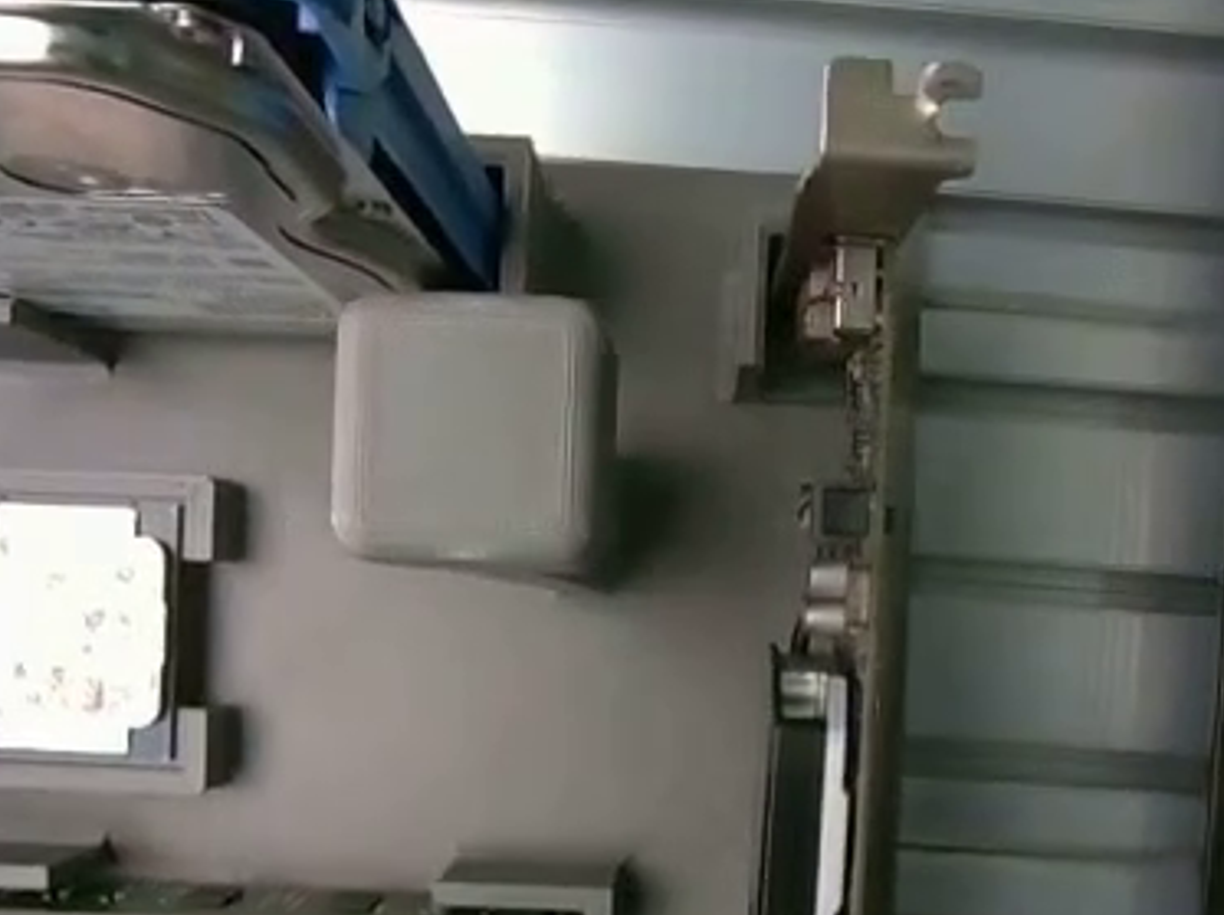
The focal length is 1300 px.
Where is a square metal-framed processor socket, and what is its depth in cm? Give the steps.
Location: (77, 569)
Edge pixels: (79, 787), (86, 476)
Size in pixels = √((86 - 79)² + (787 - 476)²) = 311 px
Real size ≈ 6.4 cm
Depth = focal length · real size / size in pixels = 1300 · 6.4 / 311 = 26.8 cm
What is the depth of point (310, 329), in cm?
26.1
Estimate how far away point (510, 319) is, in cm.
13.7
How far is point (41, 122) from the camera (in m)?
0.147
